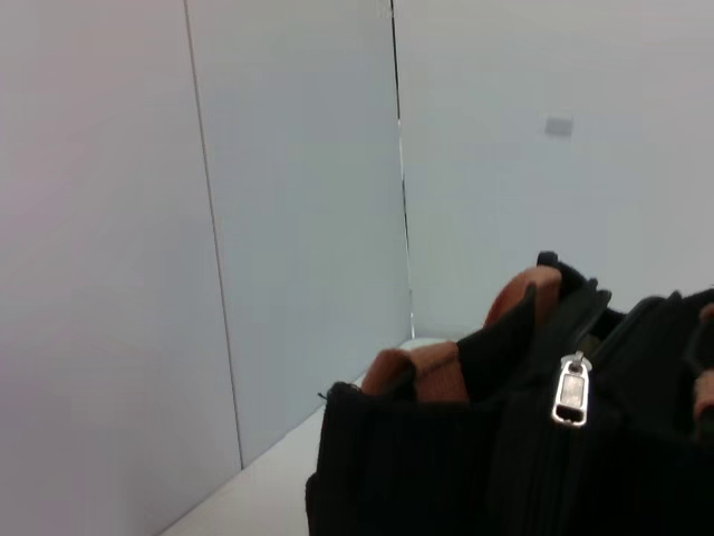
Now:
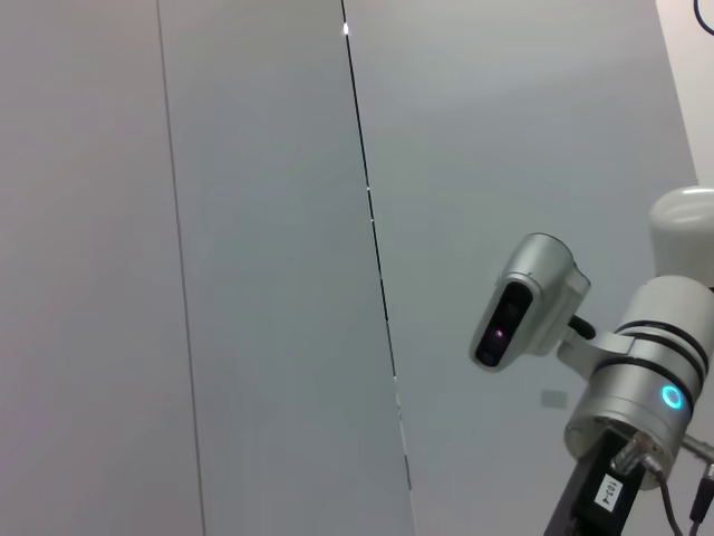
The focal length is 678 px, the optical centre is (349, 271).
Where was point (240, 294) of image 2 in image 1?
out of view
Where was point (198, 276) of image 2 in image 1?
out of view
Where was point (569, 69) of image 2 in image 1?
out of view
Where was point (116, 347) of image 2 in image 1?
[113, 22]
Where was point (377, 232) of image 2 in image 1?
out of view
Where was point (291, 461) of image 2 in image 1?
[295, 170]
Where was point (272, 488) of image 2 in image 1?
[277, 193]
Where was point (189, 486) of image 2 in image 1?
[197, 179]
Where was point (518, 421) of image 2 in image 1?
[519, 148]
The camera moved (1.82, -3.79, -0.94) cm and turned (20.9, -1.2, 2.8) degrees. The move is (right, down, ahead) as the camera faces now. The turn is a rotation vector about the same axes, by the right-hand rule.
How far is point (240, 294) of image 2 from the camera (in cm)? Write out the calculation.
Match in image 1: out of view, so can't triangulate
Estimated depth ≈ 61.8 cm
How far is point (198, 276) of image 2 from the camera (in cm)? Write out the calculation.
Match in image 1: out of view, so can't triangulate
Estimated depth ≈ 57.0 cm
